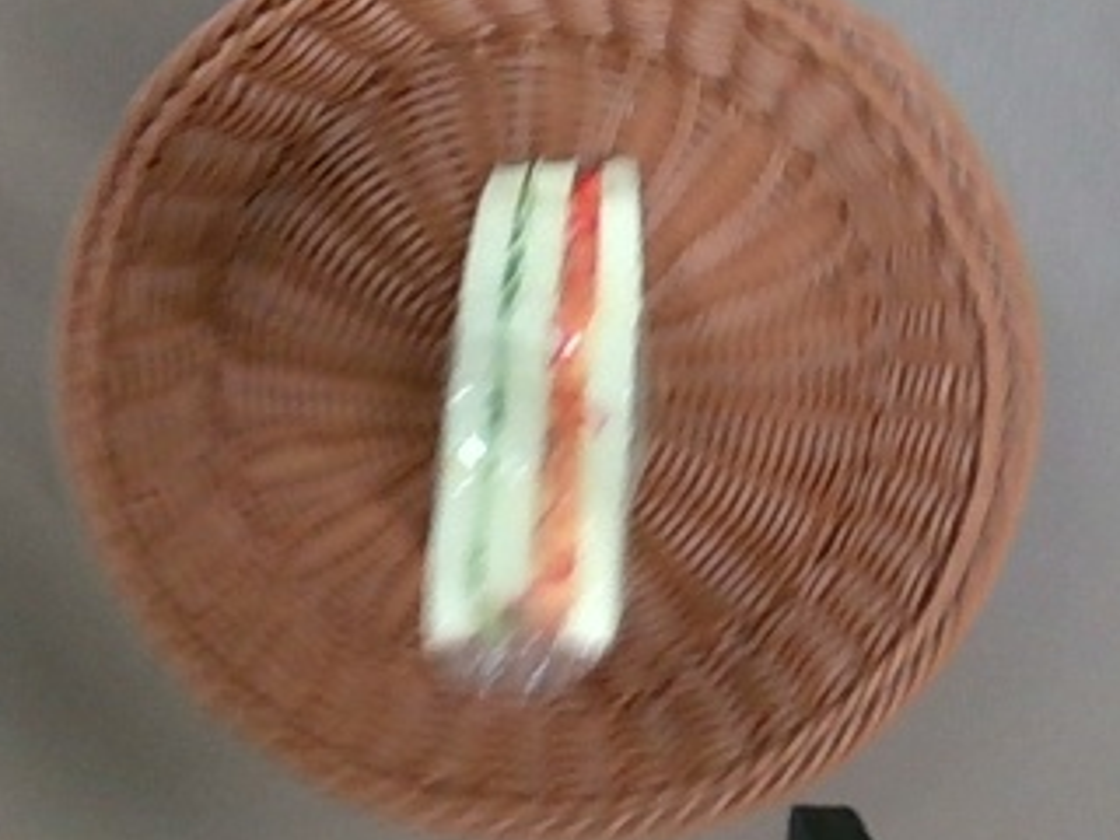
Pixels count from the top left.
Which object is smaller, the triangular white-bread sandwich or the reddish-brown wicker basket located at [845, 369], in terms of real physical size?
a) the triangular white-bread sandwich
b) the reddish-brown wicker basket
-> a)
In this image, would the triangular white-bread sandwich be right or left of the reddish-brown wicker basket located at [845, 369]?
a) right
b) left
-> b)
